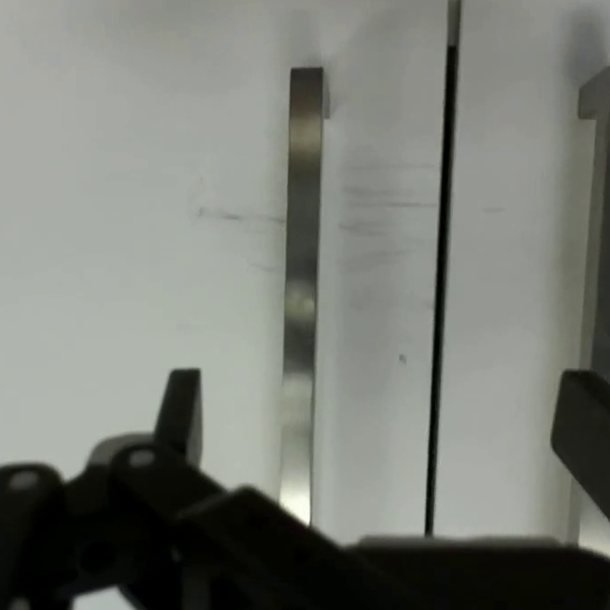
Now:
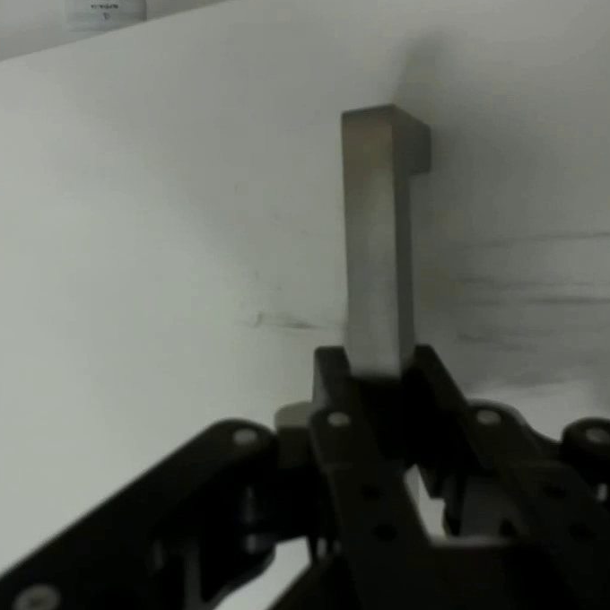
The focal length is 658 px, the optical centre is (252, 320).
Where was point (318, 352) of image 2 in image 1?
moved
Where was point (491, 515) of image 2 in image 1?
on the gripper
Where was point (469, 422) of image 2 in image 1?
on the gripper
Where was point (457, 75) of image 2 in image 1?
out of view
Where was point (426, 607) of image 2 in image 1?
on the gripper
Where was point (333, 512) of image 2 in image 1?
on the gripper
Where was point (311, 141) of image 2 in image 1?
out of view
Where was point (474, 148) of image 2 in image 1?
out of view
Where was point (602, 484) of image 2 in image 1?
on the gripper
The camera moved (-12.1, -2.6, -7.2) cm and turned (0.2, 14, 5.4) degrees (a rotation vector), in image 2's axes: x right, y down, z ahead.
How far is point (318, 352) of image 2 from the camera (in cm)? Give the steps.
Match in image 1: it moved, so can't triangulate
Depth ~ 16.3 cm
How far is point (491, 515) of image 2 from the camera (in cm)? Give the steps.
Match in image 1: it moves with the camera, so can't triangulate
Depth ~ 10.5 cm
